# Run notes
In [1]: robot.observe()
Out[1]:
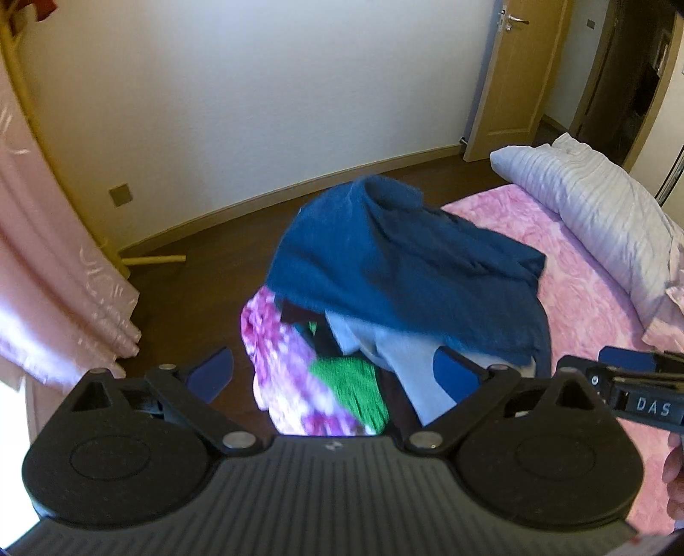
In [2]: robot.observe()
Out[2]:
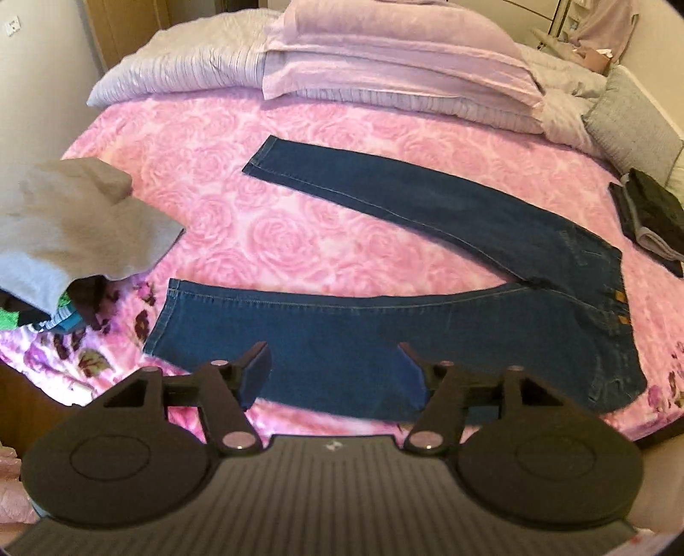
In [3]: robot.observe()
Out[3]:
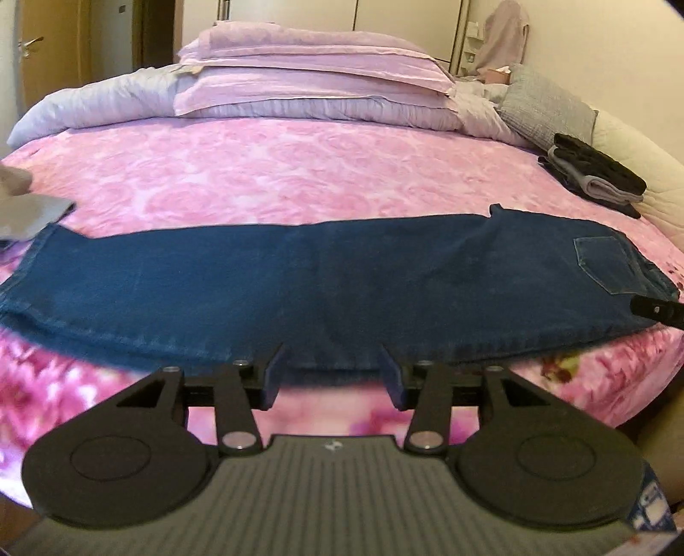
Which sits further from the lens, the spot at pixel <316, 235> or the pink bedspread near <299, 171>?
the pink bedspread near <299, 171>
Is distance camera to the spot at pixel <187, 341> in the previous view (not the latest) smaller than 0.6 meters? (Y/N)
Y
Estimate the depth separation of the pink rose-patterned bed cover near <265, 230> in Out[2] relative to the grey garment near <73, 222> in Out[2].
0.181 meters
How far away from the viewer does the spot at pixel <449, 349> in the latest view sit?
0.215 meters
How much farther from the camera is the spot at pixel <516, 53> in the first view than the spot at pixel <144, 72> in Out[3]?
0.415 meters
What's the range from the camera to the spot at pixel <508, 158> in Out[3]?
0.799 meters
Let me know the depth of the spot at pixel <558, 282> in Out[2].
0.492 meters
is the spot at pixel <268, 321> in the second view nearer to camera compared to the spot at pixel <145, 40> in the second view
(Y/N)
Y
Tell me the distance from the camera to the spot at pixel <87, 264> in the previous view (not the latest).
0.349 meters
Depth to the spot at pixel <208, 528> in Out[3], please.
0.036 meters
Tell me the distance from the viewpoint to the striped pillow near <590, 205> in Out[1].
0.577 meters
